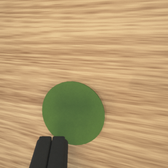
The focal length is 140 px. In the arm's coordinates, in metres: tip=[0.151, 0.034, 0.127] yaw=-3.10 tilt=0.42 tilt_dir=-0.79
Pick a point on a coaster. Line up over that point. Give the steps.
Coaster: at (73, 112)
Spot straight below the gripper: (81, 107)
Offset right in the picture ≈ -0.011 m
Offset up in the picture ≈ -0.009 m
Picture right, in the arm's axes = (cos(yaw), sin(yaw)) = (cos(-3.10), sin(-3.10)) = (-0.999, -0.042)
Picture up, in the arm's axes = (-sin(yaw), cos(yaw)) = (0.042, -0.999)
Move = offset right · picture right + offset up · picture up = -0.011 · (-0.999, -0.042) + (-0.009) · (0.042, -0.999) = (0.011, 0.009) m
Goal = tip + move = (0.151, 0.034) + (0.011, 0.009) = (0.162, 0.043) m
Distance to move = √(0.011² + 0.009²) = 0.014 m
Lined up already (within 0.02 m)? 0.014 < 0.02, so yes
